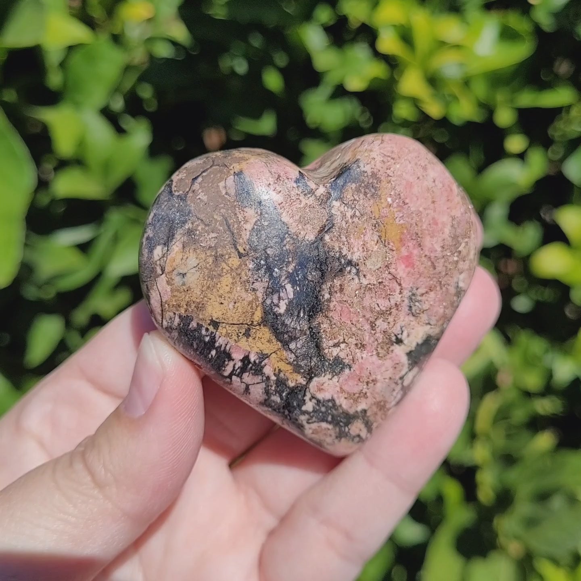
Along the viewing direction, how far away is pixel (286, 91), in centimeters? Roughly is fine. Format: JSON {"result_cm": 38}
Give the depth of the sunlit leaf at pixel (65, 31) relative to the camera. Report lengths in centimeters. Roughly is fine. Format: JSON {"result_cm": 33}
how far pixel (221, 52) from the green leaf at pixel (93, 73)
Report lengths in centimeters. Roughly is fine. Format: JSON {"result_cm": 6}
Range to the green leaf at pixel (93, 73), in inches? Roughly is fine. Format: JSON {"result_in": 14}
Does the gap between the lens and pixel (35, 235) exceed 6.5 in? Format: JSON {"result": true}
